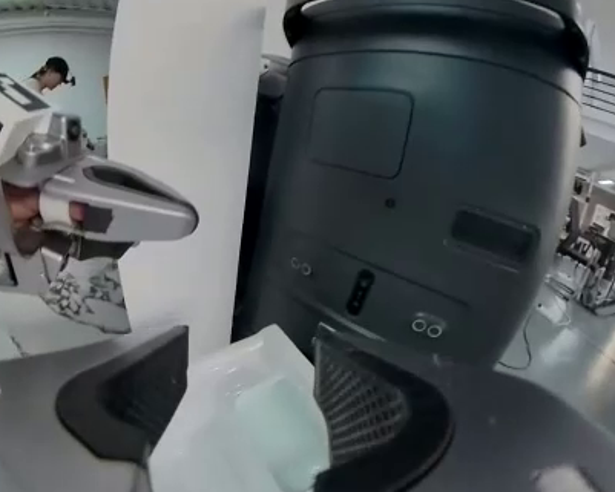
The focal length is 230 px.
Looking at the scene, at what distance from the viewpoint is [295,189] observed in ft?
1.347

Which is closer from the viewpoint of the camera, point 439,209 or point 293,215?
point 439,209

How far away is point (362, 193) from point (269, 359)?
26.8cm

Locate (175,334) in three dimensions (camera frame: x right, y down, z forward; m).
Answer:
(-0.049, 0.036, 0.078)

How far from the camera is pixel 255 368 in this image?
0.915 feet

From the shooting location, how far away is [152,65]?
210mm

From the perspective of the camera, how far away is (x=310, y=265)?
0.431 metres

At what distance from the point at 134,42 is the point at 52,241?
0.920ft

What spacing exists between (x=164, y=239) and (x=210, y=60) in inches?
12.12

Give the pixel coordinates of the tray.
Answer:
[238, 460]

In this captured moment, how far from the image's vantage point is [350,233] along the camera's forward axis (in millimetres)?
374

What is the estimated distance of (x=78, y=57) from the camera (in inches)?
56.95

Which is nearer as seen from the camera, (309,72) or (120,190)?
(120,190)

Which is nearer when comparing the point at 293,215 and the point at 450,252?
the point at 450,252

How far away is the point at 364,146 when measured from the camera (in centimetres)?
32.5

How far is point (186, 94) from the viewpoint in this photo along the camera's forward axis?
0.864 ft

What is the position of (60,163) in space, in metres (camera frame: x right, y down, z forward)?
(-0.159, -0.051, 0.091)

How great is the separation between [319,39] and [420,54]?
169mm
